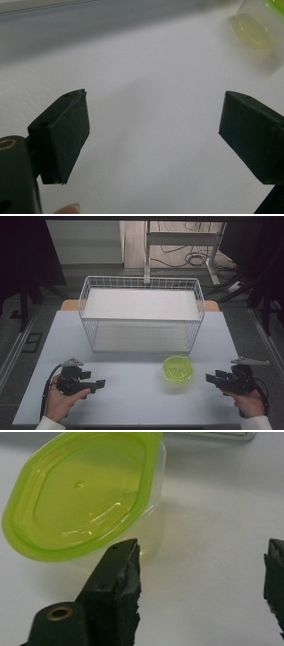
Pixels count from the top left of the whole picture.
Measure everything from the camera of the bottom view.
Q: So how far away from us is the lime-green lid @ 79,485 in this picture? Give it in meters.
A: 0.188 meters
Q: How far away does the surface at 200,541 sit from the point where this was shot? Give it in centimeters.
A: 19.9 centimeters
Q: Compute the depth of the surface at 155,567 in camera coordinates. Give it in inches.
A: 8.0 inches
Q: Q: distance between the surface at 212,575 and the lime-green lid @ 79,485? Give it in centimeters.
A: 10.2 centimeters
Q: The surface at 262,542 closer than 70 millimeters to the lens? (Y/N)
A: N
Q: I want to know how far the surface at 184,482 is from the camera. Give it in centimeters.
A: 22.8 centimeters
